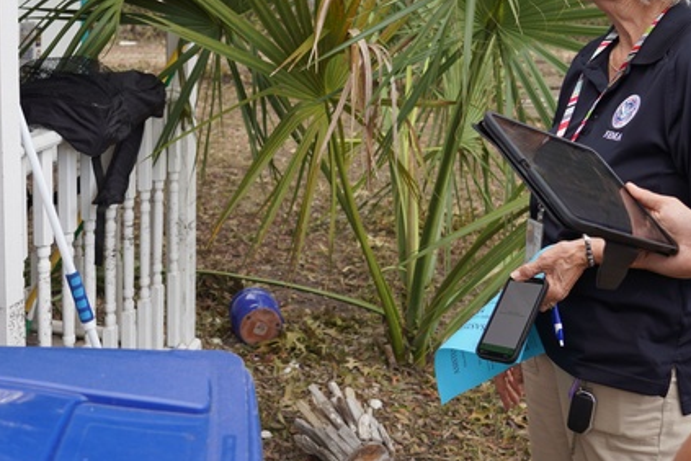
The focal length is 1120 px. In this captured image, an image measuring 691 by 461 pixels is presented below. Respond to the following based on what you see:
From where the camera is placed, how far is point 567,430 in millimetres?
2487

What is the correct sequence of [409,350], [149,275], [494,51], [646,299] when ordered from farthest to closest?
[409,350]
[149,275]
[494,51]
[646,299]

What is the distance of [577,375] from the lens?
2.33m

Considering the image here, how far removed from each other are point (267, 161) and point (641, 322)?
1.98 metres

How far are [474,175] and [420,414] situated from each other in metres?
1.05

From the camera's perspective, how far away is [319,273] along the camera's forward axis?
22.8 ft

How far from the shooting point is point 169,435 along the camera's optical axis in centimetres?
136

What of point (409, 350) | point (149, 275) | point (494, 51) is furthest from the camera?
point (409, 350)

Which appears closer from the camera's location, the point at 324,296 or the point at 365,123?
the point at 365,123

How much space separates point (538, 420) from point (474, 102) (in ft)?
4.87

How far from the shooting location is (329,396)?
4.54m

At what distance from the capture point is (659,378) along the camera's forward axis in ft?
7.28

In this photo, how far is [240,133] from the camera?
12425 millimetres

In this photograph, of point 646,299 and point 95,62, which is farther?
point 95,62

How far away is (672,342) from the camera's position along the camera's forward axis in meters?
2.22

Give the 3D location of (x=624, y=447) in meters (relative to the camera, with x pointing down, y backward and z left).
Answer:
(0.42, -2.30, -0.55)

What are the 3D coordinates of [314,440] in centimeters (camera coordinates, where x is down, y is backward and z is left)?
(77, -426, 12)

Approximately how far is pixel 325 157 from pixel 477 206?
2016 mm

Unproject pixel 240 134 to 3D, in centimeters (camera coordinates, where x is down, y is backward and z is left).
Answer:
(-105, -1230, 116)

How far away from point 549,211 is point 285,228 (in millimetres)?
6030

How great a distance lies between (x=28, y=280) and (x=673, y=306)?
10.3 ft

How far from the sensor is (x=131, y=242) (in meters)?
4.17

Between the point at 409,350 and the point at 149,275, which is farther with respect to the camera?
the point at 409,350
